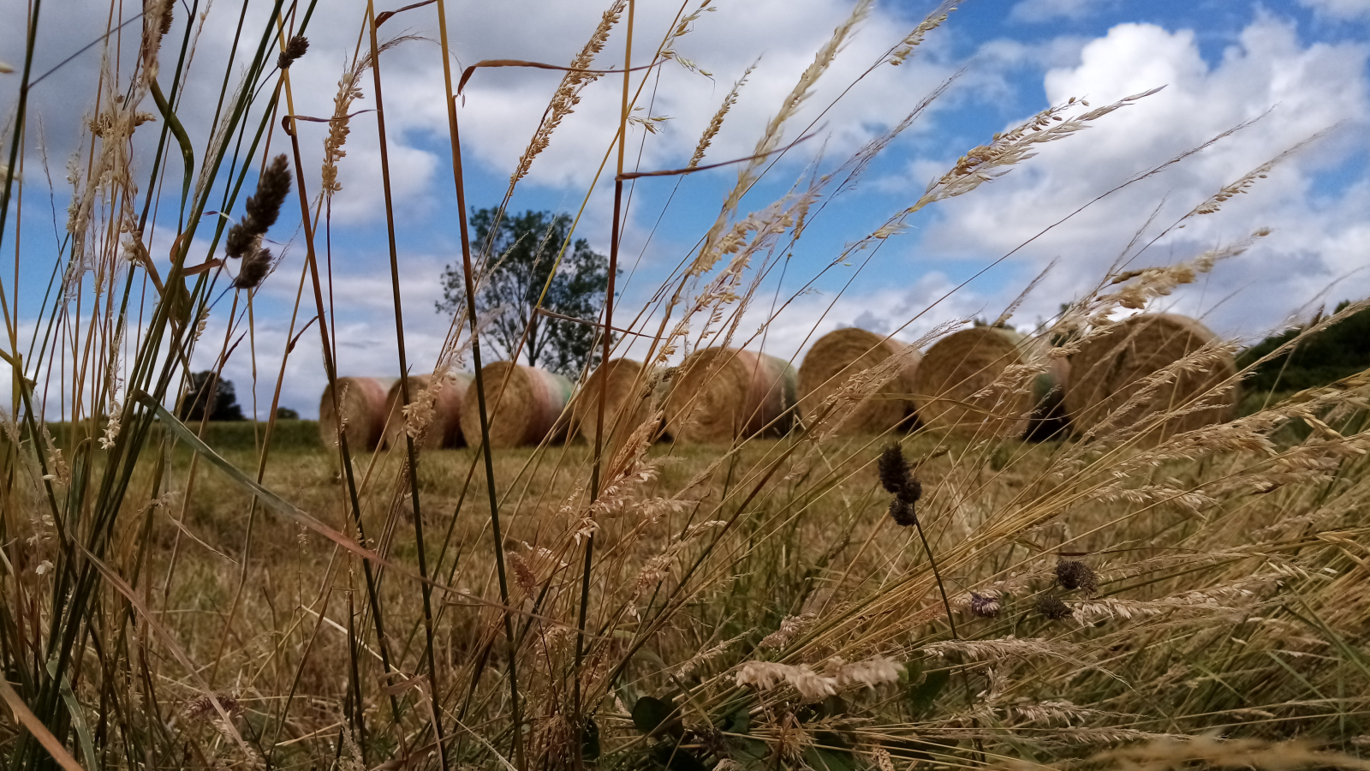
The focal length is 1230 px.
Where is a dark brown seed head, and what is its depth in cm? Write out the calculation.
Position in the image: (260, 209)
Opposite edges: (233, 257), (287, 161)
Size in pixels = sqrt((287 - 233)^2 + (257 - 161)^2) = 110 px
Real size: about 3.2 cm
Depth = focal length * real size / size in pixels = 1230 * 3.2 / 110 = 35.8 cm
